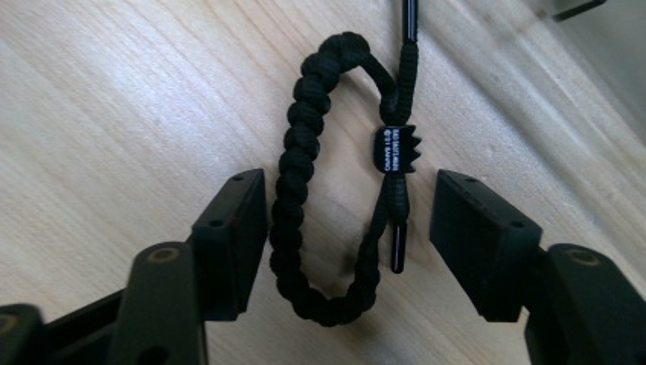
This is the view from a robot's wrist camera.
depth of the spot at pixel (236,155)
(A) 7 inches
(B) 11 inches
(C) 4 inches
(C)
Does the small black toggle at (396,149) lie beyond 6.2 inches of the camera?
(A) Yes
(B) No
(B)
From where this photo was taken, how far away is the spot at pixel (335,329)?
(A) 5 inches
(B) 7 inches
(A)
If I'm looking through this camera, how far away is the spot at pixel (462,17)? Round it.
4 inches.
